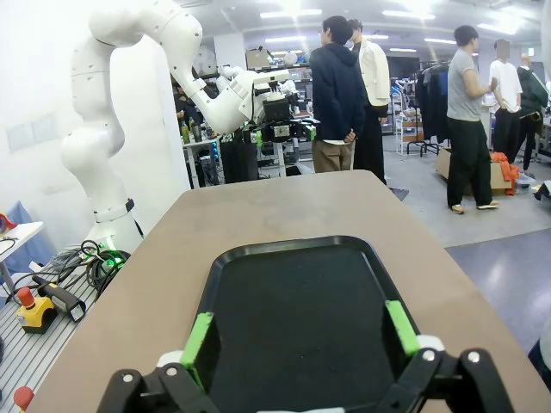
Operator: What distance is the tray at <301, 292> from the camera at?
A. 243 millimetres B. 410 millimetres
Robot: B. 410 millimetres
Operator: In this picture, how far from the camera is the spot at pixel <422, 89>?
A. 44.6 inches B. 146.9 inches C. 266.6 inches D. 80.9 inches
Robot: B. 146.9 inches
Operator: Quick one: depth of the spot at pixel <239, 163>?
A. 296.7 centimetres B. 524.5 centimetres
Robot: A. 296.7 centimetres
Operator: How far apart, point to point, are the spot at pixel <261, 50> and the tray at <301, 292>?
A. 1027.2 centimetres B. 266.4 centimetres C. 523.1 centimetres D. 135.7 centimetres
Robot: C. 523.1 centimetres
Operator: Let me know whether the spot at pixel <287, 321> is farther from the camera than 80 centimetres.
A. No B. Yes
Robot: A. No
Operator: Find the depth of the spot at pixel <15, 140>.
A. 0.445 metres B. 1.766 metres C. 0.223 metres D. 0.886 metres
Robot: B. 1.766 metres
